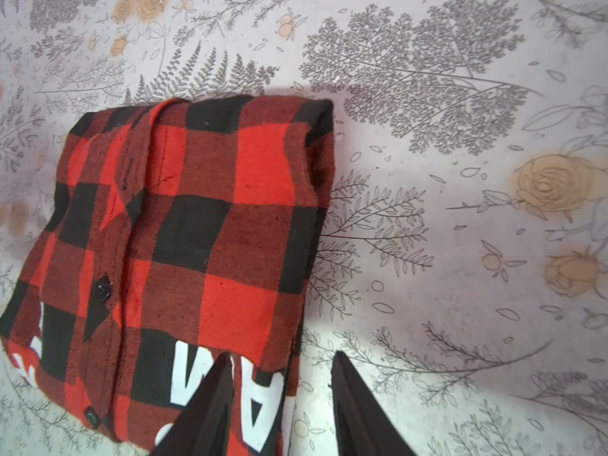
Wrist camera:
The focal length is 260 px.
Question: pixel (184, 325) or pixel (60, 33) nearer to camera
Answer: pixel (184, 325)

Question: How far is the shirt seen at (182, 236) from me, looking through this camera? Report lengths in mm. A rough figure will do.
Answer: 143

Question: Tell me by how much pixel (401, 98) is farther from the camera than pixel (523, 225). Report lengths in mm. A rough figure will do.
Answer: 22

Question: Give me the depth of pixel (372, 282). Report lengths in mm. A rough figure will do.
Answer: 151

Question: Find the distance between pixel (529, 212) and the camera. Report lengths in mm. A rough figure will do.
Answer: 134

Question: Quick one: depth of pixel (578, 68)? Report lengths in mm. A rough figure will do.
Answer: 134

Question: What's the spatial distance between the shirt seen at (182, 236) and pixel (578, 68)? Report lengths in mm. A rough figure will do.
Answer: 217

